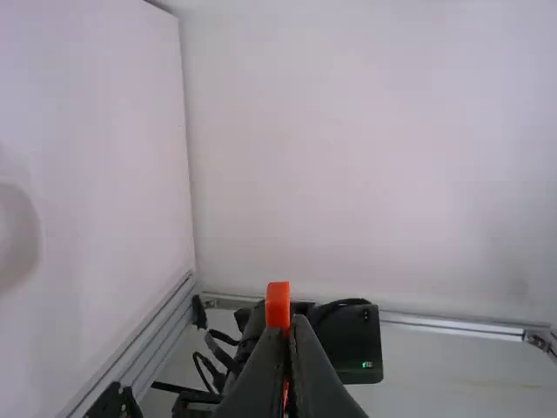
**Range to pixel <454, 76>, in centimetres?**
Around 78.0 centimetres.

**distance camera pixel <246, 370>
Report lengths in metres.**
Pixel <246, 370> sits about 0.065 metres away.

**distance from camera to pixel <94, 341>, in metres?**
The camera is 0.604 metres from pixel <94, 341>.

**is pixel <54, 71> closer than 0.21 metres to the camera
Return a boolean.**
false

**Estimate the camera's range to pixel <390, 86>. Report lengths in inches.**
Roughly 31.9 inches.

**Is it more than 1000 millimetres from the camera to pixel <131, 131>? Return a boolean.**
false

